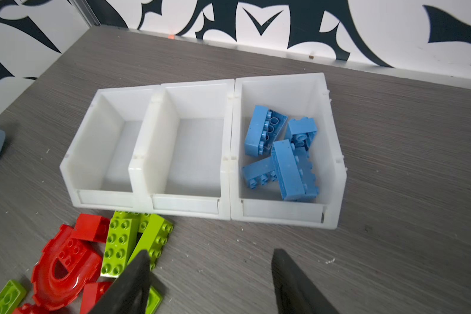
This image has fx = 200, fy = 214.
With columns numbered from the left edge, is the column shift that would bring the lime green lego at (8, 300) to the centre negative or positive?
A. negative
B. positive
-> B
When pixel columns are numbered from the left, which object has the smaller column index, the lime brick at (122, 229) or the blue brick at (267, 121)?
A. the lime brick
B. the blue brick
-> A
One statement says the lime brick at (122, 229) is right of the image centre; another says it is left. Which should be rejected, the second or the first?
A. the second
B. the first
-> B
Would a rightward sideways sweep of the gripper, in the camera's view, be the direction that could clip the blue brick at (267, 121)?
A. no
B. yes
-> B
